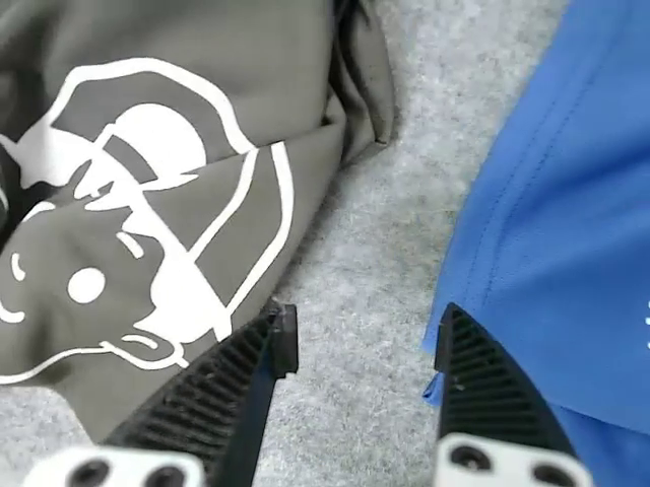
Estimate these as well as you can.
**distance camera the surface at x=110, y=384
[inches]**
6

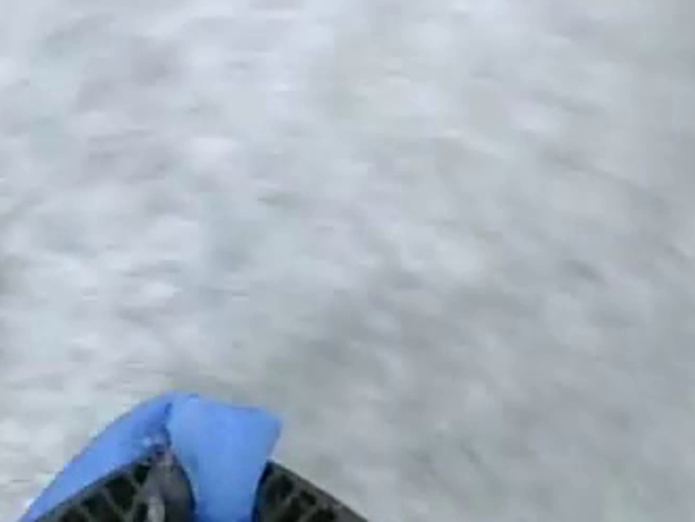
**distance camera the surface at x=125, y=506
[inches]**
5

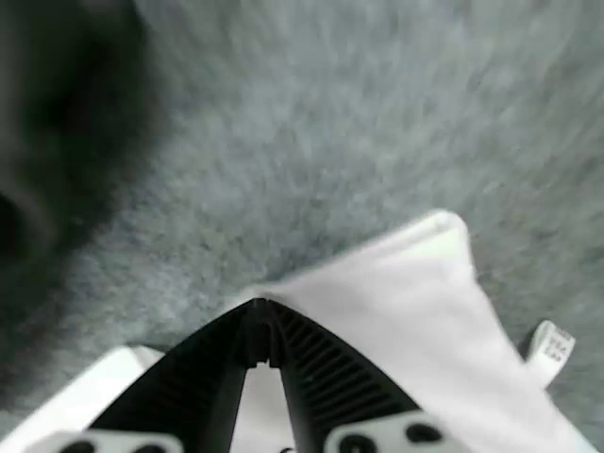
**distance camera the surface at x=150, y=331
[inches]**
5

